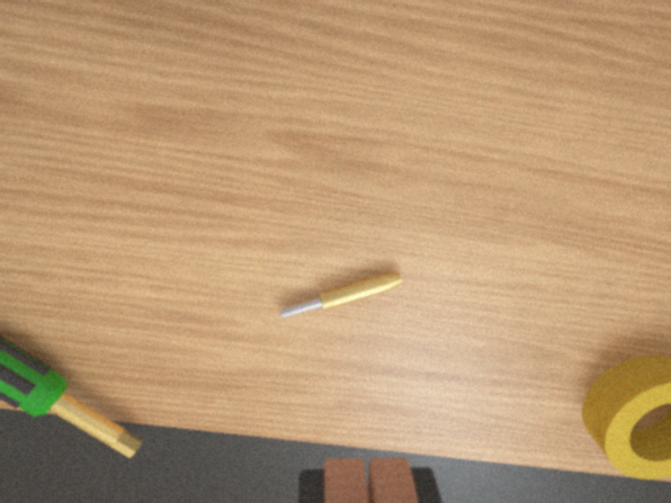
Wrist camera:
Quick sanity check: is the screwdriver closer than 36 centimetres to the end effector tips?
Yes.
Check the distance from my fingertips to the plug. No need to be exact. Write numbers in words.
Nine centimetres.
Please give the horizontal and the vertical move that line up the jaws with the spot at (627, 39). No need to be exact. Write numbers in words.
Ten centimetres right; ten centimetres up.
